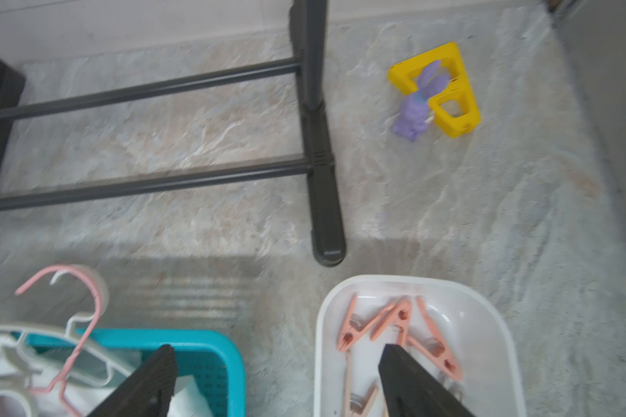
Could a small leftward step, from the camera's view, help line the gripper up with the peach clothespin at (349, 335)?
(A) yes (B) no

B

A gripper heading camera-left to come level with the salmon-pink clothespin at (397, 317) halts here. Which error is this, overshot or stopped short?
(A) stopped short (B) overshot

B

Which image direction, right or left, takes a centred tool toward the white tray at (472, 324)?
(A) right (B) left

A

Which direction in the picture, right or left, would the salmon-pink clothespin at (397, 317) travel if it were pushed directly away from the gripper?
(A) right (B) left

A

